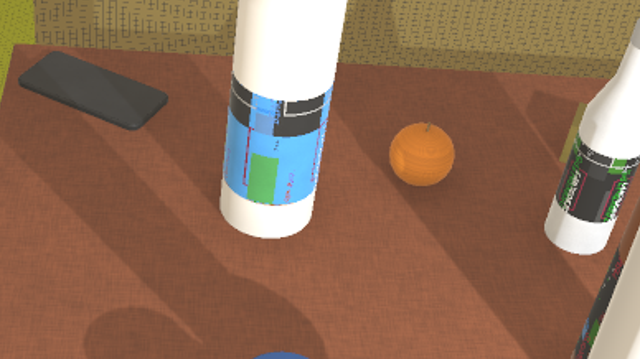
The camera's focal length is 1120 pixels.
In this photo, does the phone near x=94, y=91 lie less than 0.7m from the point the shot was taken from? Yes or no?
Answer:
no
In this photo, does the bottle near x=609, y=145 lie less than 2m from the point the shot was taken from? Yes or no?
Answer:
yes
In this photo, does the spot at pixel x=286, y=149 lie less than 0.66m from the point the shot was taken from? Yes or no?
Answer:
no
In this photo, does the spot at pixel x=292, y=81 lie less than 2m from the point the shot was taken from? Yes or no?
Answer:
yes
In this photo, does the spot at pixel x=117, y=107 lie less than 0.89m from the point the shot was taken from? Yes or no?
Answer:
no
